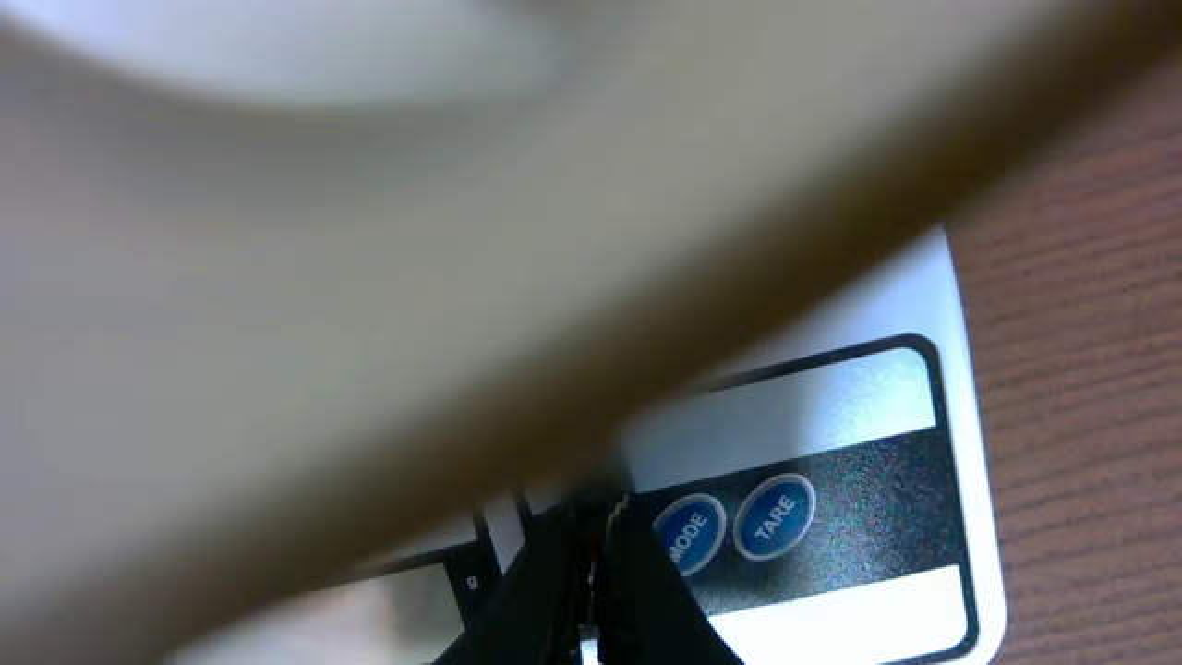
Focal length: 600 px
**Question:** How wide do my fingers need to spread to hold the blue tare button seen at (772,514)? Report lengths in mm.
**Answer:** 15mm

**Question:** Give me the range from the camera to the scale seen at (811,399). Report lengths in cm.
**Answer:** 9.0cm

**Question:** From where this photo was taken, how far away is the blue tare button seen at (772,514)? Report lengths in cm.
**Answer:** 9.3cm

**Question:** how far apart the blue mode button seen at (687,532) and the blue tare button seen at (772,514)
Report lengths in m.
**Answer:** 0.014m

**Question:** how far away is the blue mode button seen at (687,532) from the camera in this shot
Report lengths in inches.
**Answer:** 3.7in

